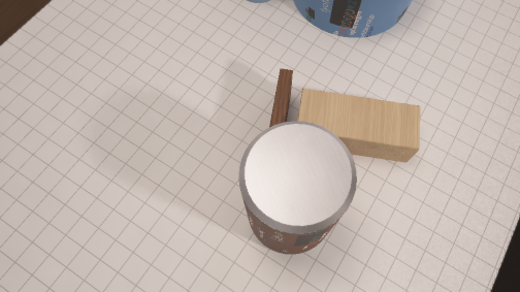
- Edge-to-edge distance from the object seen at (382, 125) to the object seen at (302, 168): 0.026m
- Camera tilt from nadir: 23°
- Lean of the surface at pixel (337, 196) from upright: 90°
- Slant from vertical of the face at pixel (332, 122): 90°
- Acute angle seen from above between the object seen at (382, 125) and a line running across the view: 10°
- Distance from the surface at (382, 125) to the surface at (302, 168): 0.126m
